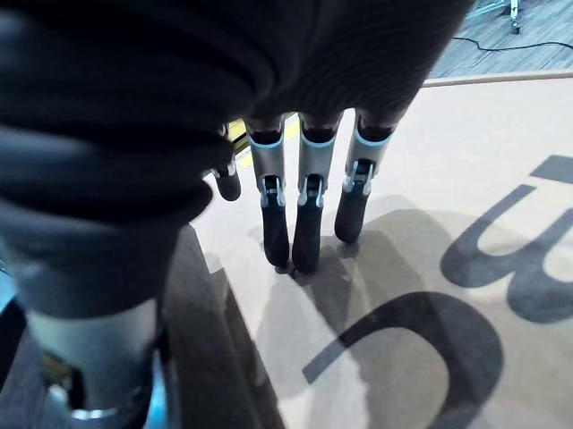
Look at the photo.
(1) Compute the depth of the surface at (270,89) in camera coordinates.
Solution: The camera is 0.069 m from the surface at (270,89).
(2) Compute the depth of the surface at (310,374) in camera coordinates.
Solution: The camera is 0.121 m from the surface at (310,374).
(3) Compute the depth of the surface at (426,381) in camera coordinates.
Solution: The camera is 0.096 m from the surface at (426,381).
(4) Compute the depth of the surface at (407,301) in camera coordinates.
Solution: The camera is 0.120 m from the surface at (407,301).
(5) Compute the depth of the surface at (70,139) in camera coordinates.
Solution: The camera is 0.046 m from the surface at (70,139).
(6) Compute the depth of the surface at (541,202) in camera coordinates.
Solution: The camera is 0.119 m from the surface at (541,202).
